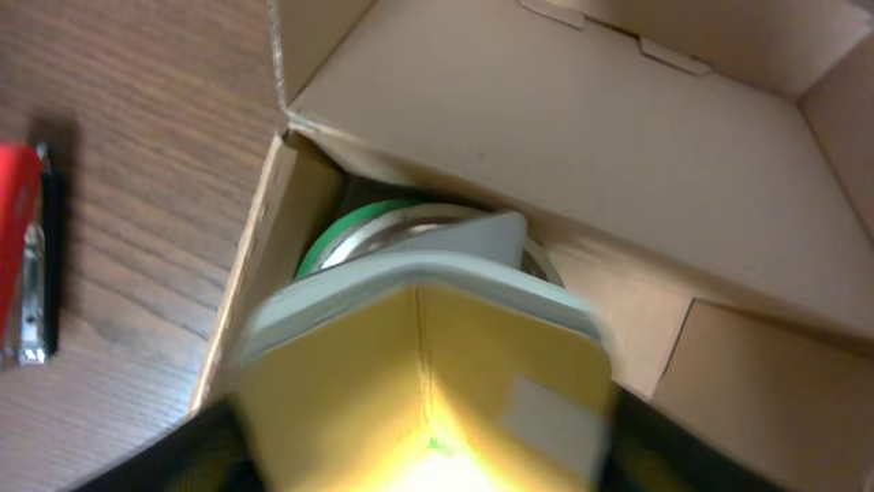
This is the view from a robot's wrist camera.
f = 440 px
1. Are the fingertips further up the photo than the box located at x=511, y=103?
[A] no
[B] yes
A
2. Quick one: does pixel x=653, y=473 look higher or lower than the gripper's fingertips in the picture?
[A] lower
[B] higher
A
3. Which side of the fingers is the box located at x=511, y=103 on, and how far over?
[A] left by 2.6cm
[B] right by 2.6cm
B
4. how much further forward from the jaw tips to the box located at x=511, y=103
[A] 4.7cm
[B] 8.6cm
B
